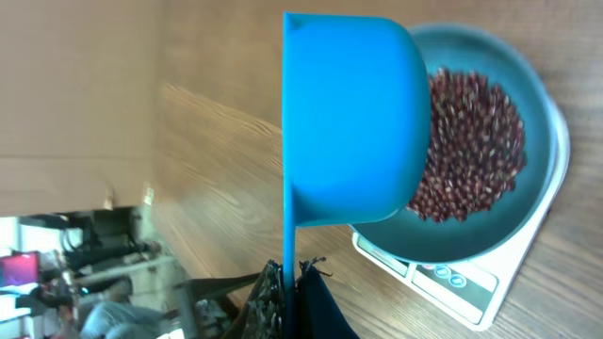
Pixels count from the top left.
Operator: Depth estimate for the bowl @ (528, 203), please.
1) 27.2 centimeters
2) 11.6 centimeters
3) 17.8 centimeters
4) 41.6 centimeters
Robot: 3) 17.8 centimeters
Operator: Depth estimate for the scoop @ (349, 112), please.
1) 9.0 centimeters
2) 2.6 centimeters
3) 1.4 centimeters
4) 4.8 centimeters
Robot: 1) 9.0 centimeters
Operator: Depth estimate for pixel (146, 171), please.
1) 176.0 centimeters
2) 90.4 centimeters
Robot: 2) 90.4 centimeters
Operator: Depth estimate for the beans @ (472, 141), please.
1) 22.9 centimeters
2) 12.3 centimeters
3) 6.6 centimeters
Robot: 1) 22.9 centimeters
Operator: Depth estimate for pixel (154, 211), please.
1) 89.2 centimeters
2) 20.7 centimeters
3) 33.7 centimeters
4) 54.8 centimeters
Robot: 1) 89.2 centimeters
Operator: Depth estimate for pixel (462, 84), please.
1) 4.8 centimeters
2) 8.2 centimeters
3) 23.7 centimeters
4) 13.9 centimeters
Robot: 3) 23.7 centimeters
